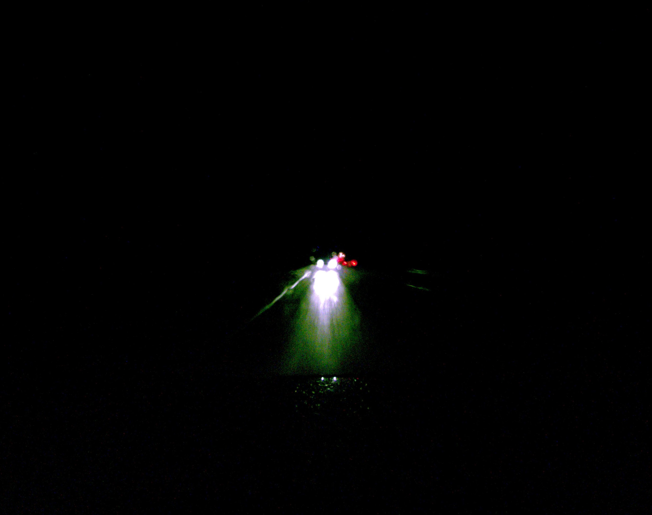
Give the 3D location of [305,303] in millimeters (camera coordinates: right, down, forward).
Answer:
(-812, 1607, 8444)

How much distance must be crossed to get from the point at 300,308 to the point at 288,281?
728 cm

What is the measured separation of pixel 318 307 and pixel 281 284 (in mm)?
5080

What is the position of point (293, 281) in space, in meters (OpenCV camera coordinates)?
(-2.16, 1.35, 14.79)

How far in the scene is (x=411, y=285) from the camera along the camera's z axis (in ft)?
45.4

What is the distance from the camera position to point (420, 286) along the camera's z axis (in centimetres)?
1362

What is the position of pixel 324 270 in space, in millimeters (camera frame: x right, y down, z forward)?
(-418, 1372, 31240)

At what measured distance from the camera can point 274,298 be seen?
8840mm

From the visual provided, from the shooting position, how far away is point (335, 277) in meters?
19.3

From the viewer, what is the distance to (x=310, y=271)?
1018 inches

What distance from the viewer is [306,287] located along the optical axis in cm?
1321

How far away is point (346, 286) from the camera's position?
42.0ft

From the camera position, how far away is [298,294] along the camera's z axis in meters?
10.4

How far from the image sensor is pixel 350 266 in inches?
1366
